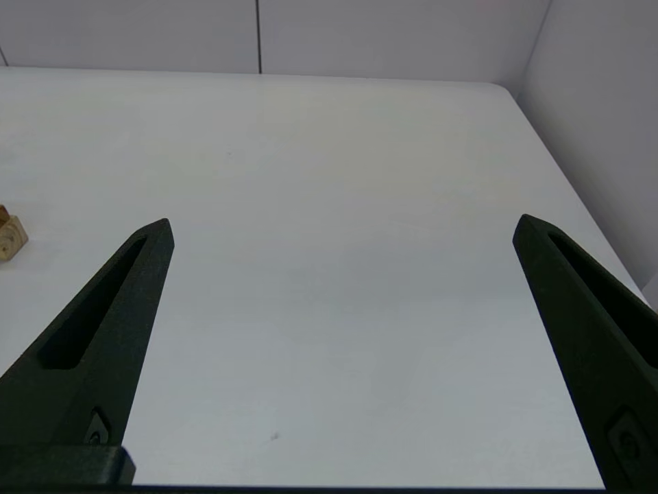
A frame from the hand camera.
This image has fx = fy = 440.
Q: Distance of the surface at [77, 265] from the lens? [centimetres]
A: Roughly 36.2 centimetres
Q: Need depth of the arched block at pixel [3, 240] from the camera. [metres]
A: Roughly 0.349 metres
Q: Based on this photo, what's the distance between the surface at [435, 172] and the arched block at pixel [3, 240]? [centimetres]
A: Roughly 42.1 centimetres
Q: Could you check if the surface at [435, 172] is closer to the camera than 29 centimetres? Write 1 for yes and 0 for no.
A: 0
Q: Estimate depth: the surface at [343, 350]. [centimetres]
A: Roughly 31.7 centimetres
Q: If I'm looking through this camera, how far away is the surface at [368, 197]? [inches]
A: Roughly 17.9 inches
